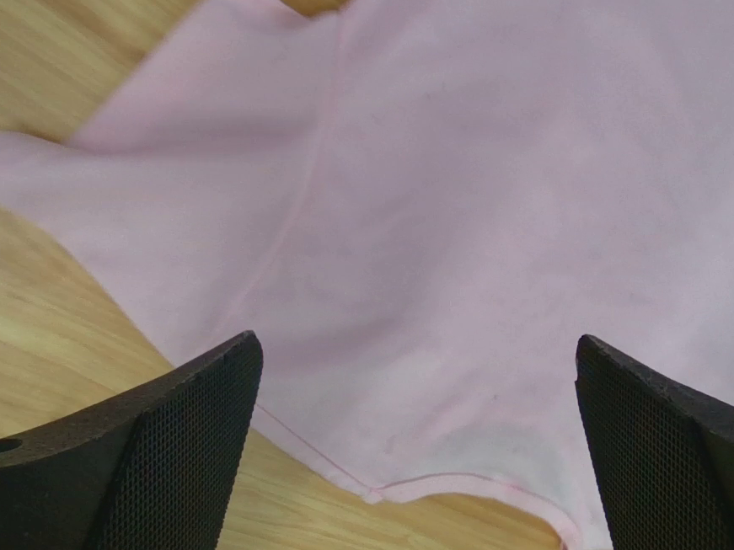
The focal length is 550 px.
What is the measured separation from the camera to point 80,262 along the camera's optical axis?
0.818 ft

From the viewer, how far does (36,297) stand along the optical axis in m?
0.247

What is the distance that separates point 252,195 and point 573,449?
27.9 centimetres

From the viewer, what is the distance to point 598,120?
0.319 meters

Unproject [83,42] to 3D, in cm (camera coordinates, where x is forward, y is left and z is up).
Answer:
(23.1, 11.4, 9.4)

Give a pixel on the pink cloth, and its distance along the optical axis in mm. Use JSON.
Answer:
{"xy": [531, 181], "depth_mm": 313}

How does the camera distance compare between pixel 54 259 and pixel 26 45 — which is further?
pixel 54 259

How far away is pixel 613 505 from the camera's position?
0.375 ft

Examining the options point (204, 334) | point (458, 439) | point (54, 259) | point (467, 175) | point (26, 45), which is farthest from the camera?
point (458, 439)

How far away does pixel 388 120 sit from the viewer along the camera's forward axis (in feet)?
0.913

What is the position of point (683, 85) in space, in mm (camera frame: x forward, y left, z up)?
(334, -205, 123)

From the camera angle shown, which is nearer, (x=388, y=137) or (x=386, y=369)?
(x=388, y=137)

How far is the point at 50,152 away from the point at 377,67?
148mm

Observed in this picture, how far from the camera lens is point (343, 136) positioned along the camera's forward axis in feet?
0.896

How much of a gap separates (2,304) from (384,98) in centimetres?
19.3

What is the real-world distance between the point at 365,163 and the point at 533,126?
103 mm

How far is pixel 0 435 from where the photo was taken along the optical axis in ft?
0.838

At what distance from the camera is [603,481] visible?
11.9 centimetres
